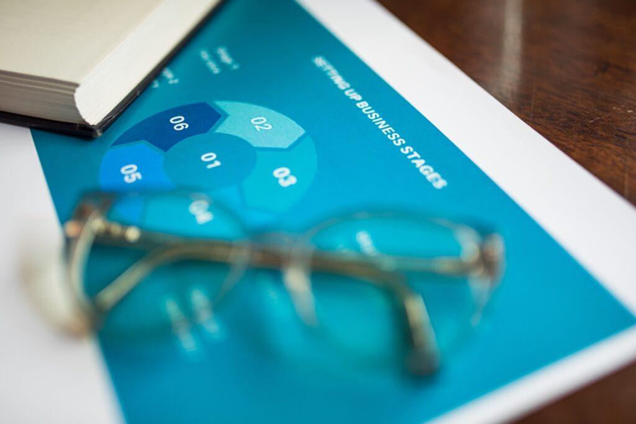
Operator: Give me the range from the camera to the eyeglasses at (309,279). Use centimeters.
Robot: about 30.0 centimeters
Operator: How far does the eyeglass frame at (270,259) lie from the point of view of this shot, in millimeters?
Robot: about 304 millimeters
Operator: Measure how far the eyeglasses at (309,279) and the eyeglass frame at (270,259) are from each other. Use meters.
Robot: about 0.015 meters
